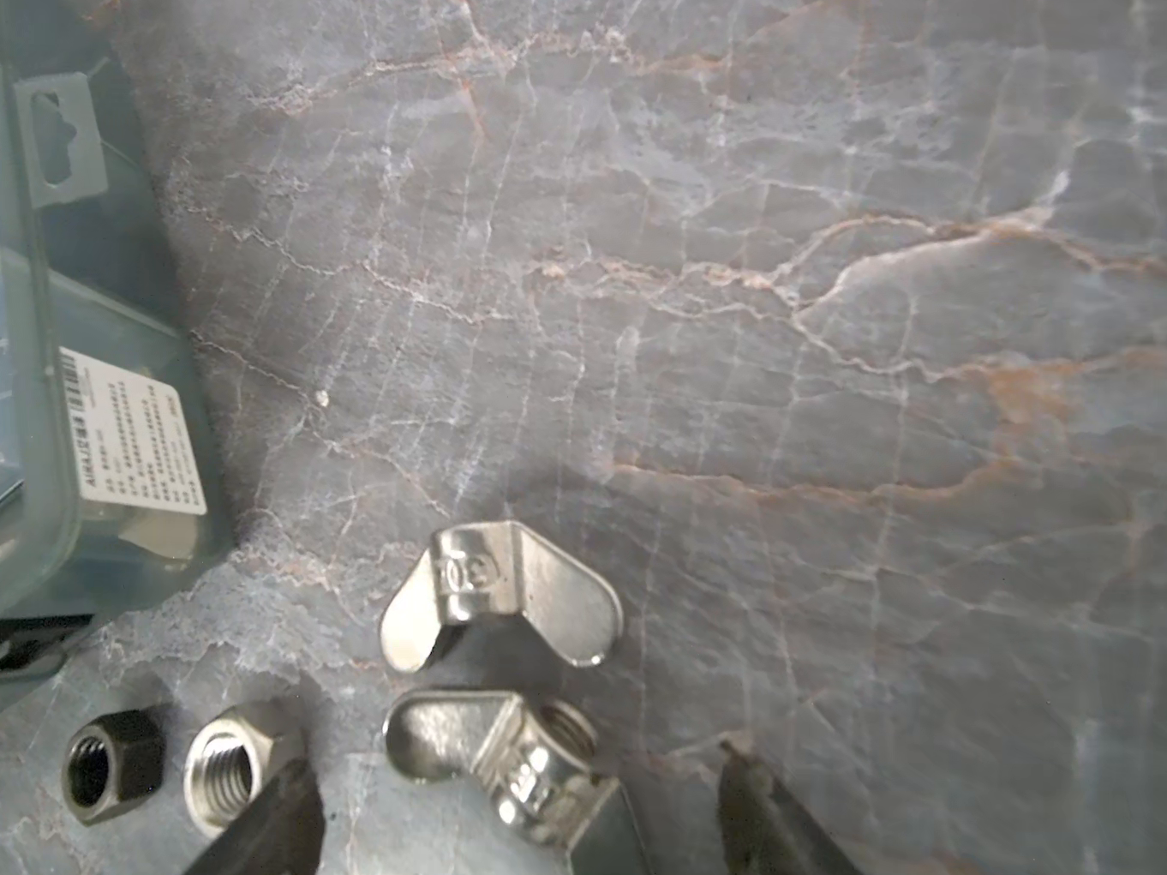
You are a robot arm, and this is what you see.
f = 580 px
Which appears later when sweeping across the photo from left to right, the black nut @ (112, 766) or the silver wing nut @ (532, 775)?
the silver wing nut
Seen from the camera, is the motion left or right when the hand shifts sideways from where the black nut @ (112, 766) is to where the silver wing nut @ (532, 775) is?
right
